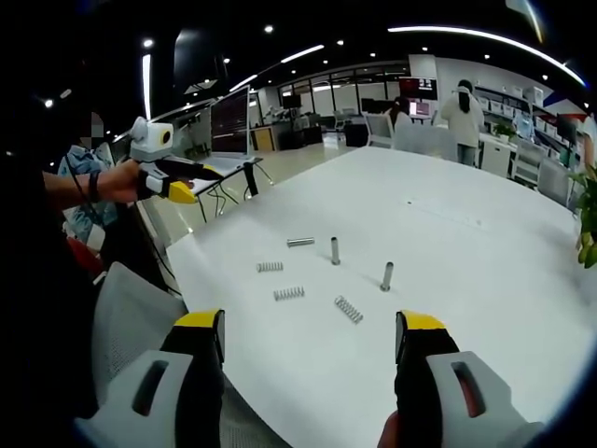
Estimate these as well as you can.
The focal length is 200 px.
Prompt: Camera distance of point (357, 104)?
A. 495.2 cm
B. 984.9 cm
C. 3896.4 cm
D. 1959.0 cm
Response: A

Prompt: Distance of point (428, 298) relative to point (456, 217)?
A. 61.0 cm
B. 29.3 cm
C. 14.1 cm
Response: B

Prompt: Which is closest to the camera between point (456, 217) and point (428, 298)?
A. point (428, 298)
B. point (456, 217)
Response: A

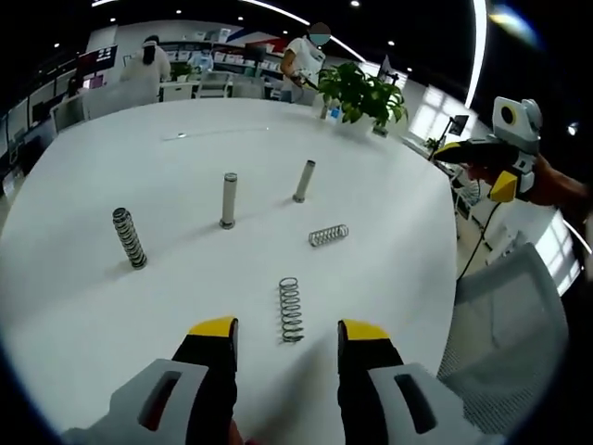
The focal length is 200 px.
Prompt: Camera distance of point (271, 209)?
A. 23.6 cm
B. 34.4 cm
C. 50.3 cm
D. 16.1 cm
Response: A

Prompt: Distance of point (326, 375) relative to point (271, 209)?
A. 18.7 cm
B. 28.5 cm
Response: A

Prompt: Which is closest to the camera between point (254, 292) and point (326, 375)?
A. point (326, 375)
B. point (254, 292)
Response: A

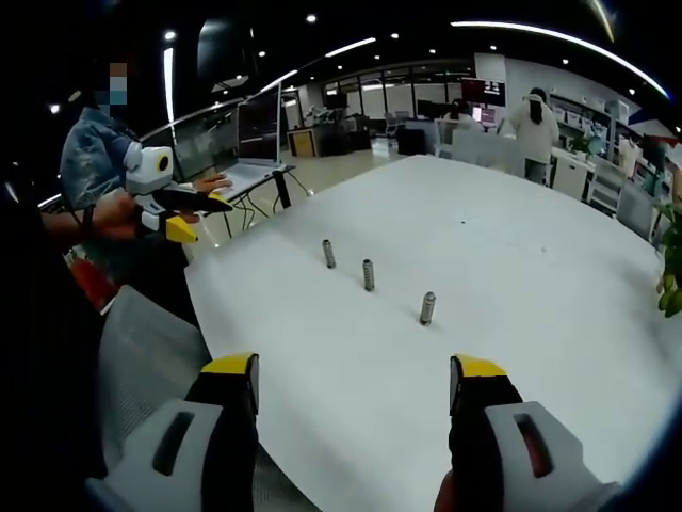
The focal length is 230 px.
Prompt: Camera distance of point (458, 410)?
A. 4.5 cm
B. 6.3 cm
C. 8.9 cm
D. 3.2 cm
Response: B

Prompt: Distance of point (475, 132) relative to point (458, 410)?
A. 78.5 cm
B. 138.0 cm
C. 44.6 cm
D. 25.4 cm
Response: B

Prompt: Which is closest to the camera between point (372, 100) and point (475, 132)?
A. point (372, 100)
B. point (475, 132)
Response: B

